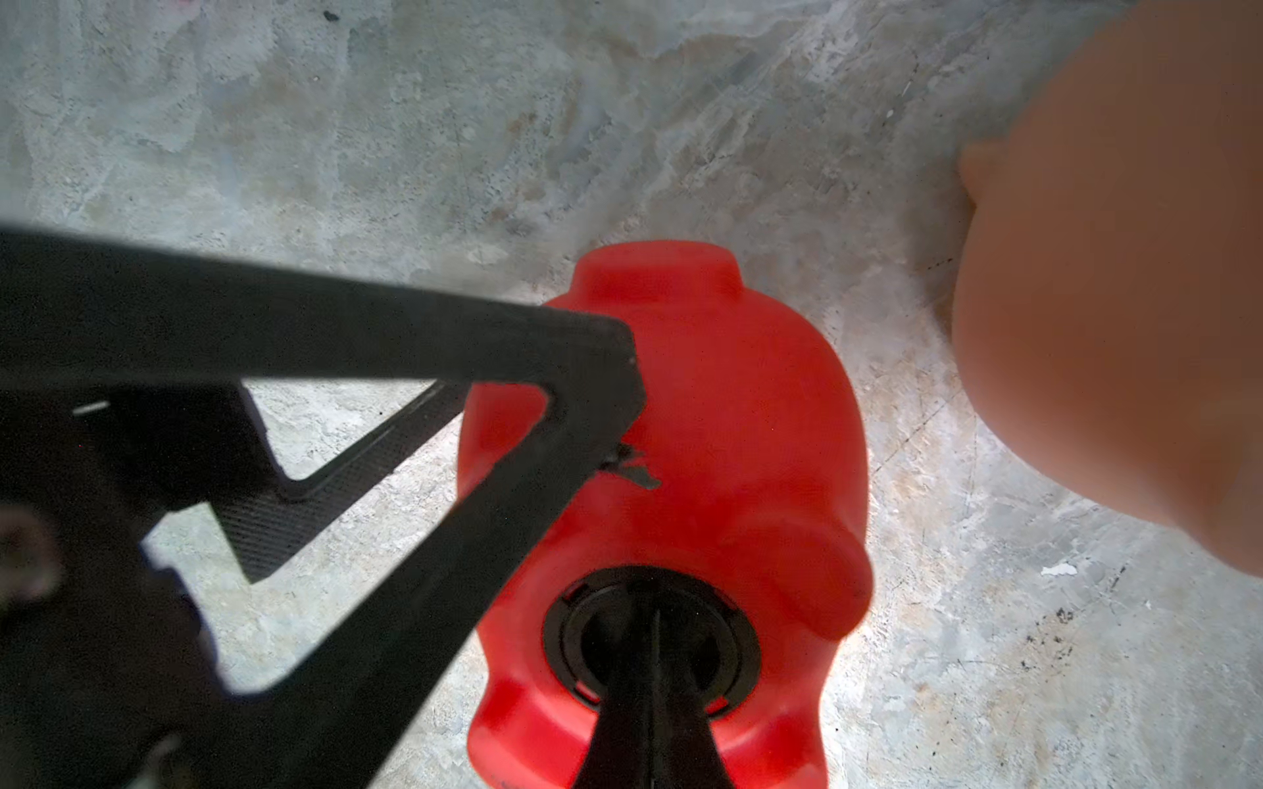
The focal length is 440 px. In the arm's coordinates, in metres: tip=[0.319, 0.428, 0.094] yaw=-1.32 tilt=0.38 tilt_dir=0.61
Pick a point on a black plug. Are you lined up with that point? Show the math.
Black plug: pixel (724, 657)
Going straight down, the gripper lands at: (674, 498)
Error right in the image: about 0.017 m
Error up in the image: about 0.005 m (measured parallel to the ground, though from here the point appears below the landing spot)
Image right, in the arm's axes = (cos(yaw), sin(yaw)) = (cos(-1.32), sin(-1.32)) = (0.248, -0.969)
Image up, in the arm's axes = (-sin(yaw), cos(yaw)) = (0.969, 0.248)
Move = error right * image right + error up * image up = 0.017 * (0.248, -0.969) + 0.005 * (0.969, 0.248) = (0.009, -0.015) m
New position = tip + move = (0.319, 0.428) + (0.009, -0.015) = (0.328, 0.413) m
Distance to move = sqrt(0.009^2 + (-0.015)^2) = 0.017 m
Lined up (within 0.02 m)? 0.017 < 0.02, so yes
